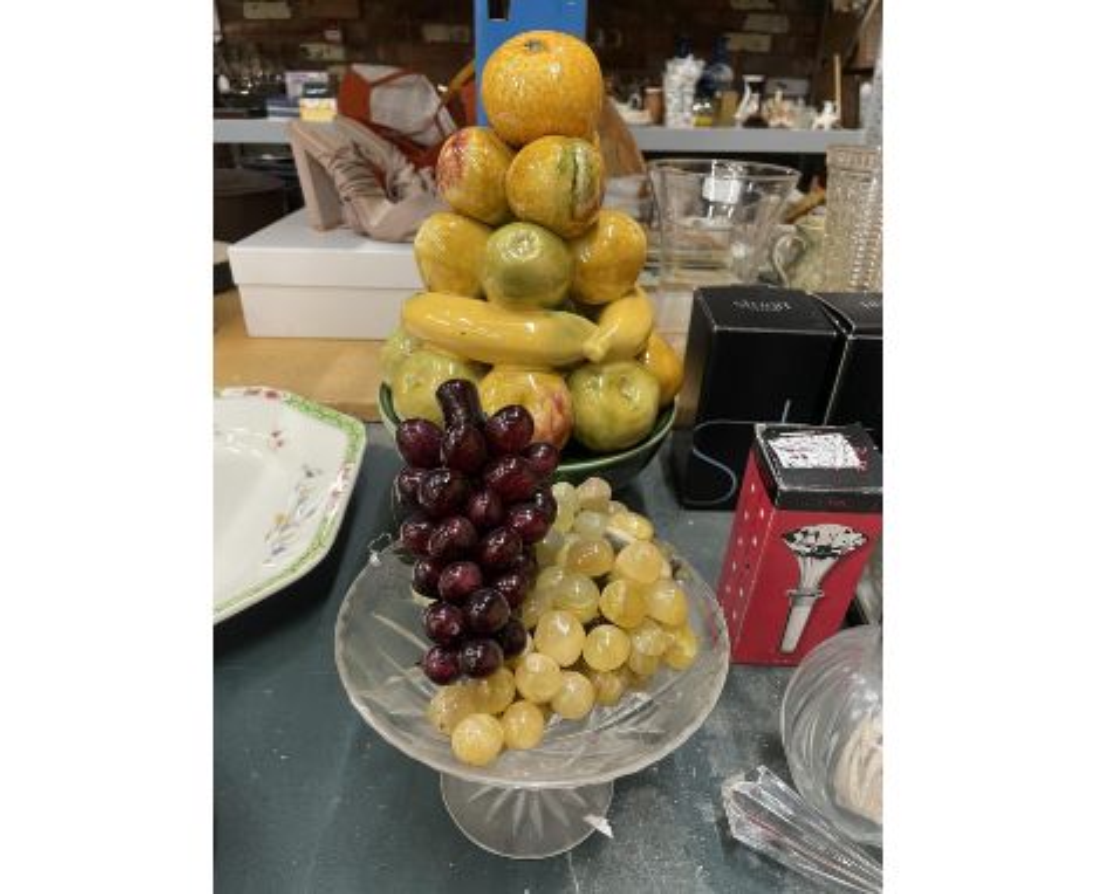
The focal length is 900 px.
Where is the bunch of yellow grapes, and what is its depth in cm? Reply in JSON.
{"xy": [577, 630], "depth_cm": 45.8}
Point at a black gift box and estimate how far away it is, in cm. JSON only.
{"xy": [748, 382], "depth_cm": 66.5}
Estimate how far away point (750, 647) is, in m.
0.578
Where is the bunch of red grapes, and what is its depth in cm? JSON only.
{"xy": [474, 527], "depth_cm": 43.9}
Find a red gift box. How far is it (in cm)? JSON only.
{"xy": [799, 539], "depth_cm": 52.5}
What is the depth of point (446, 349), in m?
0.628
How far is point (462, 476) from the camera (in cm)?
44.5
